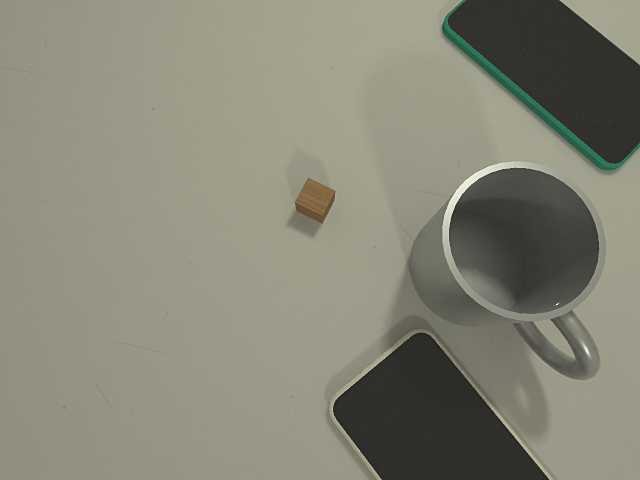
camera range to the block at (x=315, y=200) - 272 millimeters.
the mug at (x=515, y=259) depth - 281 millimeters.
the surface at (x=431, y=457) observed depth - 254 millimeters.
the surface at (x=363, y=155) z distance from camera - 299 millimeters.
estimated 3D distance, the block at (x=315, y=200) to the mug at (x=515, y=259) - 123 millimeters.
depth at the surface at (x=462, y=349) - 274 millimeters.
the surface at (x=457, y=210) depth value - 281 millimeters.
